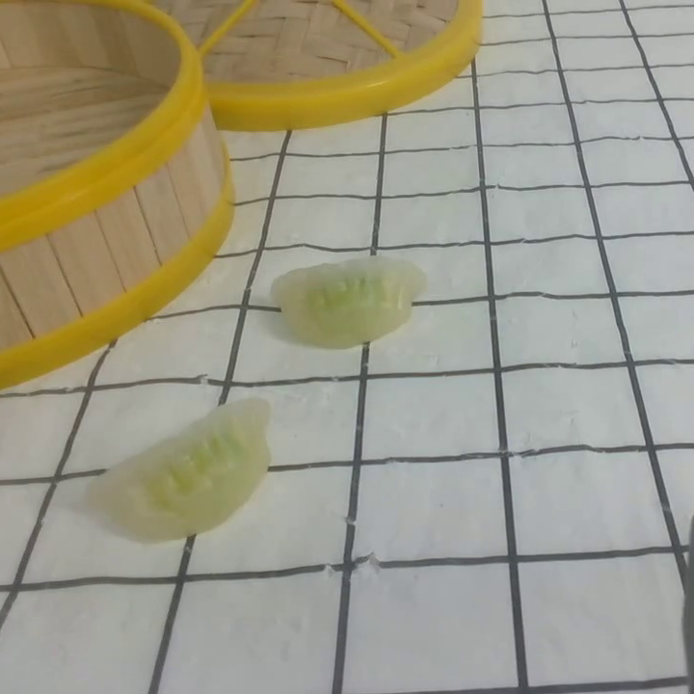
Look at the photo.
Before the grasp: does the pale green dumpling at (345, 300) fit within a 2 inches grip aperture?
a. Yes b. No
a
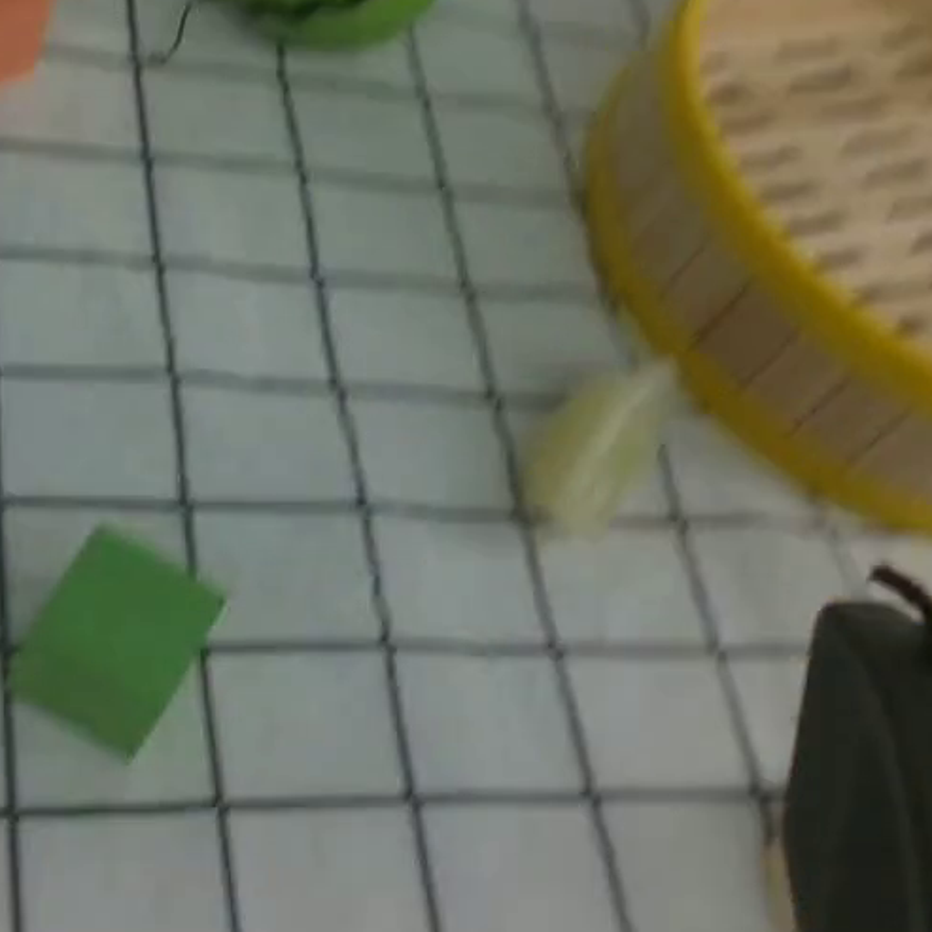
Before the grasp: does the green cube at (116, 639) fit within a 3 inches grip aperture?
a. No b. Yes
b
